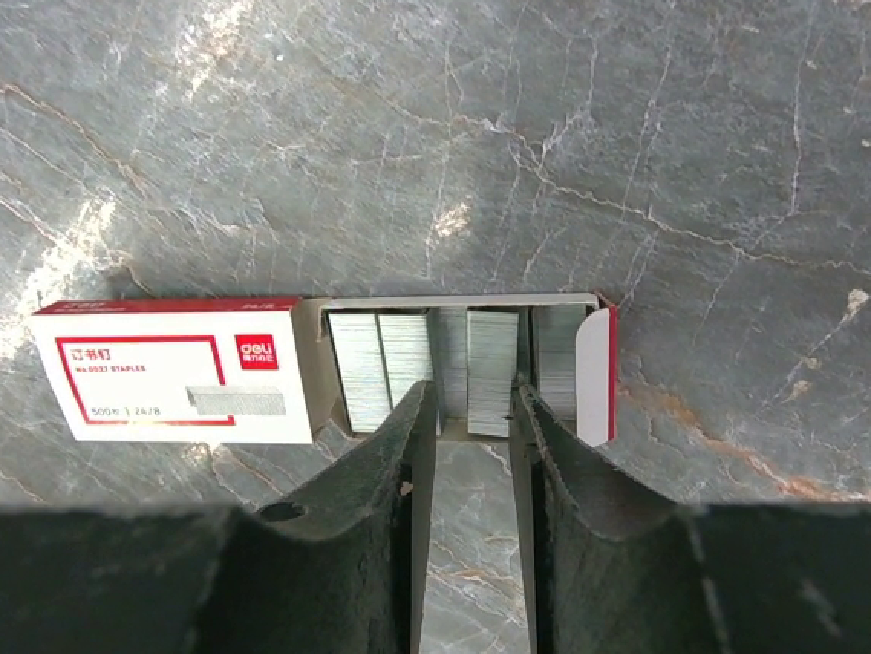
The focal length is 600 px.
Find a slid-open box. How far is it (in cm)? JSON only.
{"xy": [225, 369], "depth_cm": 15.3}
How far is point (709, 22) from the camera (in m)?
0.116
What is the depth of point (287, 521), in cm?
7.1
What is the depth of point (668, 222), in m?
0.134
